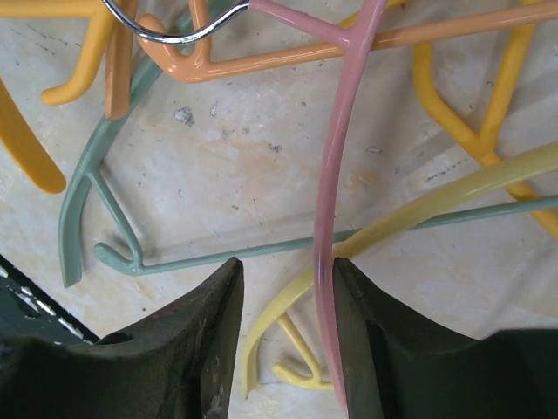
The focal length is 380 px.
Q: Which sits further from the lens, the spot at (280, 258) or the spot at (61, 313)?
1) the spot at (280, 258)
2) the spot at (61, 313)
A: 2
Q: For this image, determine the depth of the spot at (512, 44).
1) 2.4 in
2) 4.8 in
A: 2
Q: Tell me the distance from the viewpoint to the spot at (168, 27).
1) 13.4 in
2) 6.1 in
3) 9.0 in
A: 2
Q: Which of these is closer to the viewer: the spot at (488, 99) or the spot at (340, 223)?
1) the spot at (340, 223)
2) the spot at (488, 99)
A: 2
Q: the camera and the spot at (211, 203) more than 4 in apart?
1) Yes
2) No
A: 1
